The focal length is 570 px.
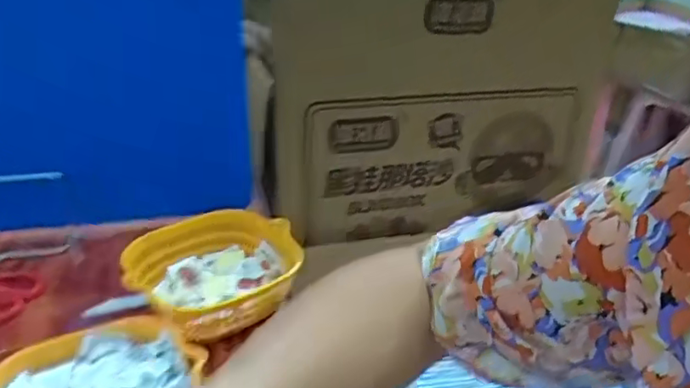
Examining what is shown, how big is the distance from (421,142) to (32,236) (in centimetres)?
52.7

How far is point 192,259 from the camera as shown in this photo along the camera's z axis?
0.589 m

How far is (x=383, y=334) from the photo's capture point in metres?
0.303

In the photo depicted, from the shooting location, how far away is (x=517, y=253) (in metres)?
0.275

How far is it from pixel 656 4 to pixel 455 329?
2.268 metres

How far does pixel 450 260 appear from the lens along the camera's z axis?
0.310 metres

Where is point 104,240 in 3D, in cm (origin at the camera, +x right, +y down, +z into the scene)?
(-27.9, 5.4, 66.3)

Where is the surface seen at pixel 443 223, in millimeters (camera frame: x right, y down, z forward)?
(163, 49, 948)

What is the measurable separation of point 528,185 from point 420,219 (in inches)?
7.99

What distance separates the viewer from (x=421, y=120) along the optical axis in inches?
32.74

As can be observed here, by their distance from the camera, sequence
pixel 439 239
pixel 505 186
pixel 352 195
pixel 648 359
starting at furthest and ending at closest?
pixel 505 186 → pixel 352 195 → pixel 439 239 → pixel 648 359

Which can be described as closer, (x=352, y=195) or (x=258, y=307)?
(x=258, y=307)

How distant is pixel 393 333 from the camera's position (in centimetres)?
30.6

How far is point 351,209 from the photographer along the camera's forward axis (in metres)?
0.856

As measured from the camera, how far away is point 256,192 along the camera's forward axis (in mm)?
747

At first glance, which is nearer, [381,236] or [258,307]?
[258,307]

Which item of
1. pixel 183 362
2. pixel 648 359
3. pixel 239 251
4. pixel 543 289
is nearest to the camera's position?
pixel 648 359

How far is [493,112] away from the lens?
2.851 feet

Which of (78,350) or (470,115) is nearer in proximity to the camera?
(78,350)

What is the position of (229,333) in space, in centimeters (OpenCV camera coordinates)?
(-10.6, 12.8, 52.2)

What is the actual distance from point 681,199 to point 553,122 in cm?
74.4

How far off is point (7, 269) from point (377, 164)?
0.488m
